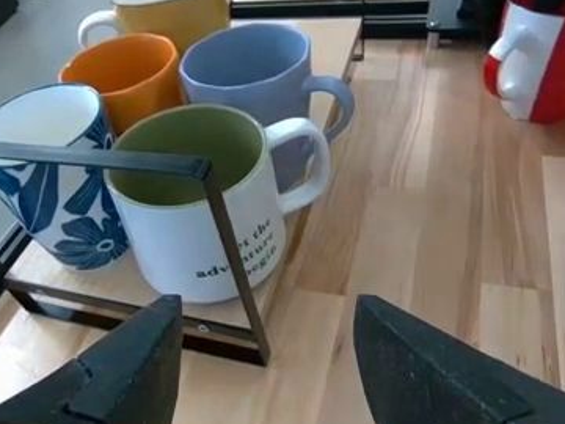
Q: Camera-to-spot at pixel x=101, y=333 range?
A: 0.362 m
Q: What's the depth to the spot at pixel x=394, y=91?
A: 0.544 m
Q: At what distance from the camera does the spot at pixel x=545, y=360 appear?
A: 0.319 m
Q: What's the distance to the spot at pixel x=430, y=368 from the camera position?
A: 0.077 m
